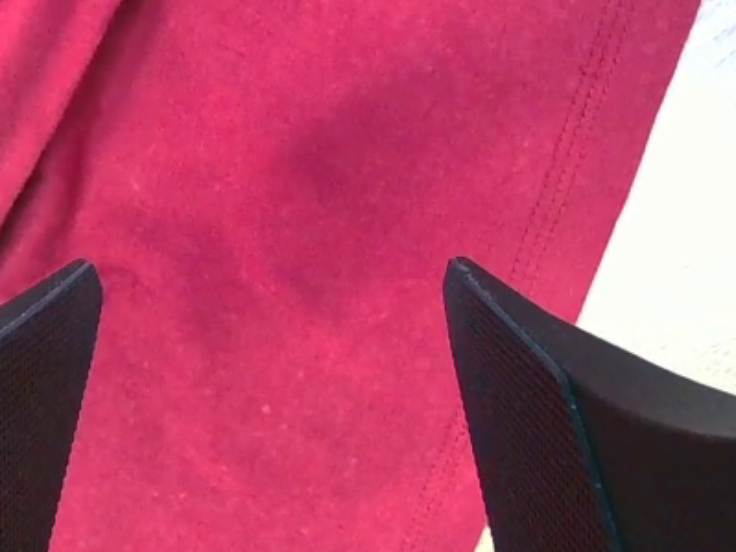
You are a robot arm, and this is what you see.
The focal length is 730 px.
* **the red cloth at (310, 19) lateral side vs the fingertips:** Right
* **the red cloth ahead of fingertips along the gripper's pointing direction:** 93mm
